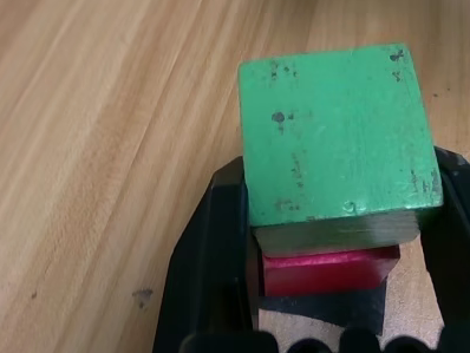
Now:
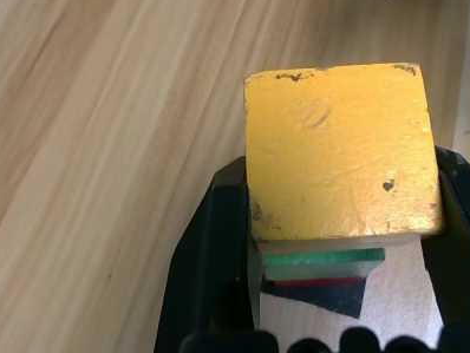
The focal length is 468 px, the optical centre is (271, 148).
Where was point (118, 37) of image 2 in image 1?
[63, 6]
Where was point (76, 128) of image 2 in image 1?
[3, 108]
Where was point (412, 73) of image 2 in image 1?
moved
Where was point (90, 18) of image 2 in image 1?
out of view
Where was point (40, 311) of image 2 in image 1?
out of view
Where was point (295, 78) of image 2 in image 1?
moved
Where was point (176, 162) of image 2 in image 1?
[131, 144]
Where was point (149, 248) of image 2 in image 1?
[92, 253]
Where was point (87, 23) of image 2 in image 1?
out of view
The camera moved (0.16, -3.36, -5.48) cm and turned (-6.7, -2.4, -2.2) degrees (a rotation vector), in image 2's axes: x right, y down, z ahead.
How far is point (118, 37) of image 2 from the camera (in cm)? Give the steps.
Match in image 1: (63, 6)
Lens distortion: small
Corrected for the turn = (63, 6) rotated by (6.7, 2.4, 2.2) degrees = (84, -61)
Parallax in y = -61 - 37 = -98 px
Pixels from centre = -61 - 148 = -209 px
Depth = (focal length * move down - pixels from centre * move ahead) / parallax = (468 * (-3.36) - (-209) * (-5.48)) / (-98) = (-1572.48 - 1145.32) / (-98) = -2717.8 / (-98) = 27.7 cm
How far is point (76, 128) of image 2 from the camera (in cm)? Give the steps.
Match in image 1: (3, 108)
Lens distortion: small
Corrected for the turn = (3, 108) rotated by (6.7, 2.4, 2.2) degrees = (27, 44)
Parallax in y = 44 - 128 = -84 px
Pixels from centre = 44 - 148 = -104 px
Depth = (focal length * move down - pixels from centre * move ahead) / parallax = (468 * (-3.36) - (-104) * (-5.48)) / (-84) = (-1572.48 - 569.92) / (-84) = -2142.4 / (-84) = 25.5 cm
